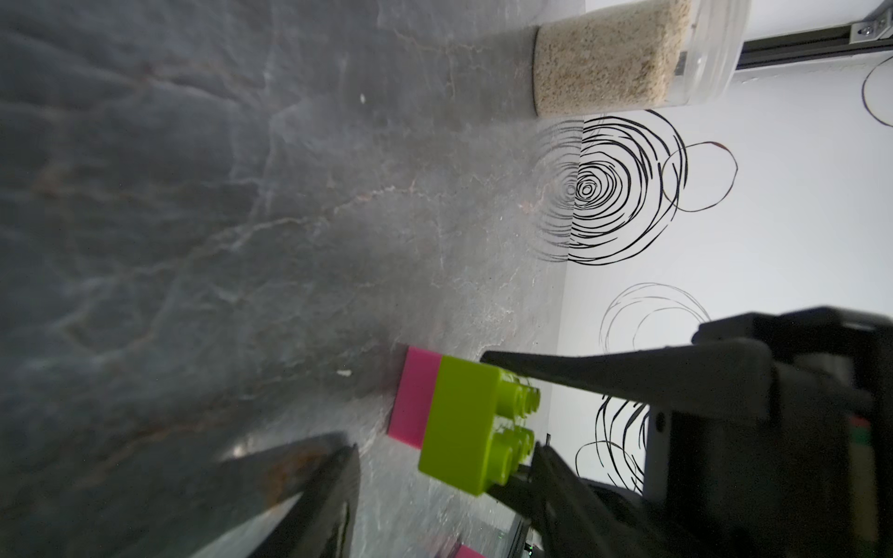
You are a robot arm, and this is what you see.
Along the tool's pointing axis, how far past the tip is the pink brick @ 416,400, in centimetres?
2.1
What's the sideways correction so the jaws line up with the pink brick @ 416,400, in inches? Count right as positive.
-0.4
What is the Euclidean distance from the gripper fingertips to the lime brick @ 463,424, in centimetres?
1.7
